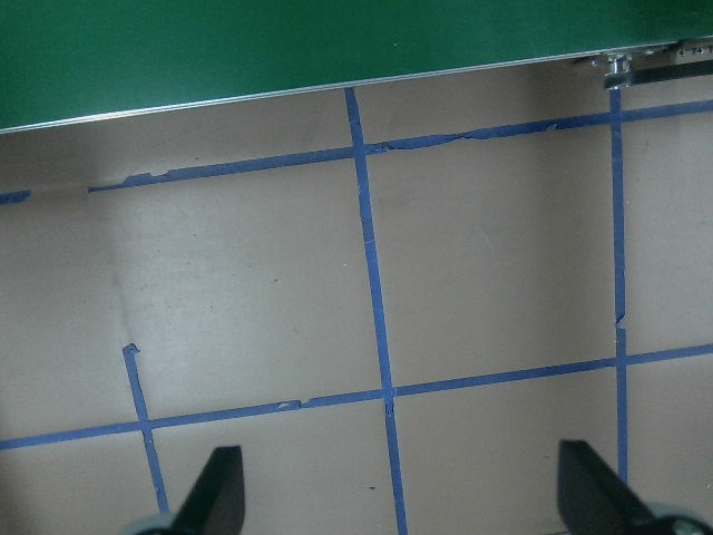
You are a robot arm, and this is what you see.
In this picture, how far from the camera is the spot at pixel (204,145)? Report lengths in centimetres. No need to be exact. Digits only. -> 47
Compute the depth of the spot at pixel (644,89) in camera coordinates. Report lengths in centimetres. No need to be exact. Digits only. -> 47
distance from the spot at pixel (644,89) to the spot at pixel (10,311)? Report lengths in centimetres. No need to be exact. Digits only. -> 63
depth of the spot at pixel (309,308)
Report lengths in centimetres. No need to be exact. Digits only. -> 50
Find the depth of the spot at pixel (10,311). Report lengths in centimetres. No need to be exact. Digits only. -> 49
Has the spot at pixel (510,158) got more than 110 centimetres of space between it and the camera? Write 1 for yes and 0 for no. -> 0
